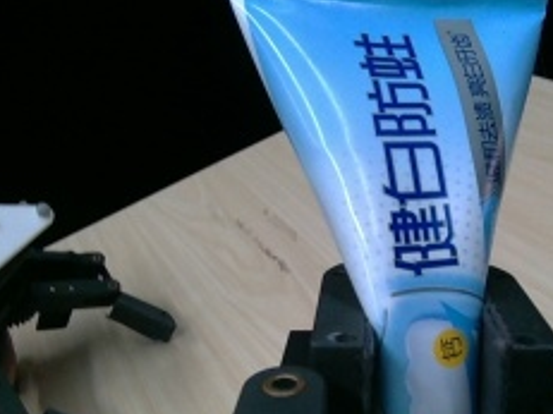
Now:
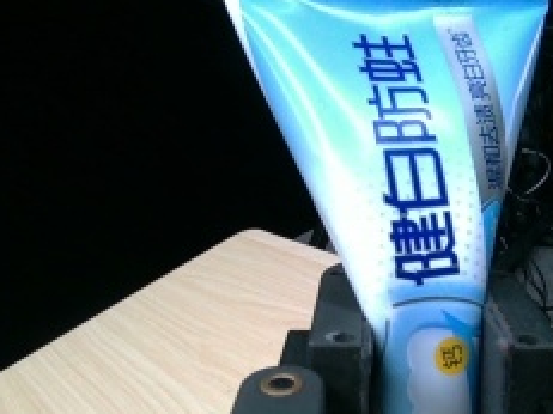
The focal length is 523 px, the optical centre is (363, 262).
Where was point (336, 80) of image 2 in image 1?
moved
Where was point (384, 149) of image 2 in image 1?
moved
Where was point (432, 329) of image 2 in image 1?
moved
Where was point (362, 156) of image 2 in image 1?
moved
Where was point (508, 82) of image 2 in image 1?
moved
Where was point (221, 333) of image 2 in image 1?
hidden
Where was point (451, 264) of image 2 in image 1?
moved
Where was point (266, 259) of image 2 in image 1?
hidden
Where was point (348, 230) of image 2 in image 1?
moved
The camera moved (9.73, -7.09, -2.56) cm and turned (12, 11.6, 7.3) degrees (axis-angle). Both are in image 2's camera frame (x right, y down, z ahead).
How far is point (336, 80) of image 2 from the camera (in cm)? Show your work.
Match in image 1: it moved, so can't triangulate
Estimated depth ≈ 8.2 cm
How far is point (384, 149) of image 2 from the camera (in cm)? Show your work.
Match in image 1: it moved, so can't triangulate
Estimated depth ≈ 8.1 cm
